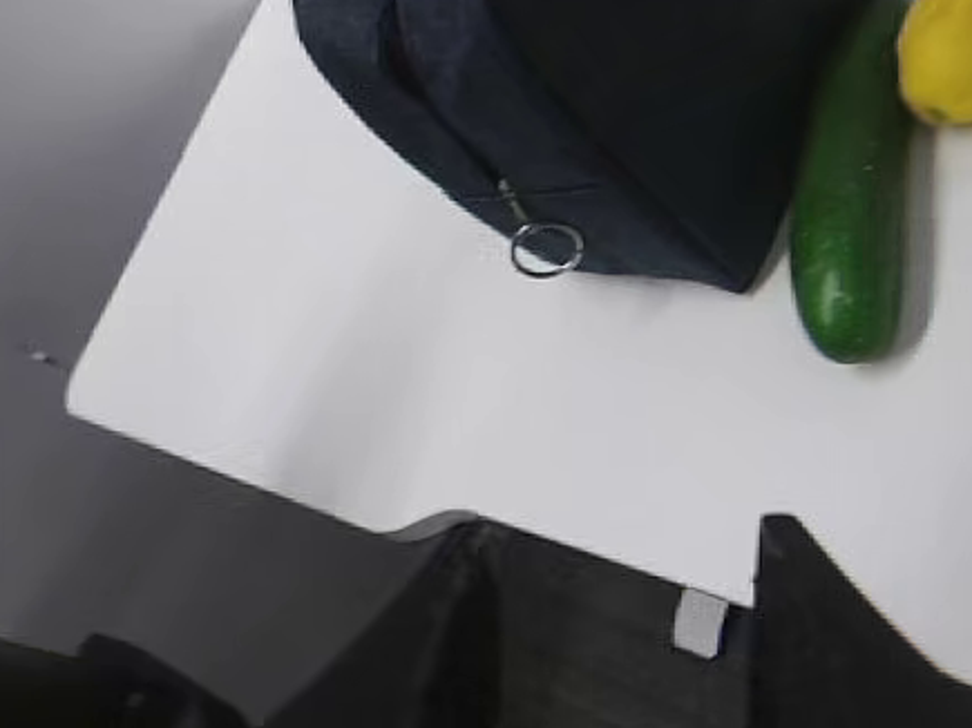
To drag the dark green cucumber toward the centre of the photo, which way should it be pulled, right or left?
left
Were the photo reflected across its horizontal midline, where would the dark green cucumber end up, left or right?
right
